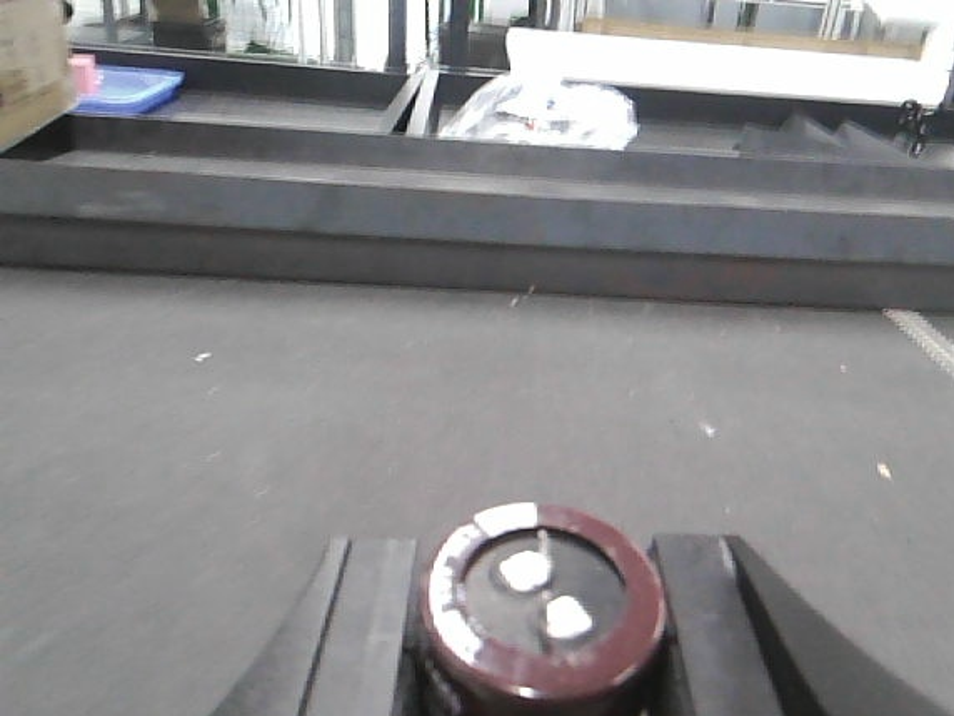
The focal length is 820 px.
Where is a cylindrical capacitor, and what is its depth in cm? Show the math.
Location: (542, 610)
Edges: (424, 651), (656, 651)
Apparent size = 656 - 424 = 232 px
Real size ≈ 2.6 cm
Depth = focal length · real size / apparent size = 820 · 2.6 / 232 = 9.2 cm
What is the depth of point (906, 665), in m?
0.37
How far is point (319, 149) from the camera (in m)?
0.92
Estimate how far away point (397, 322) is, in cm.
60.8
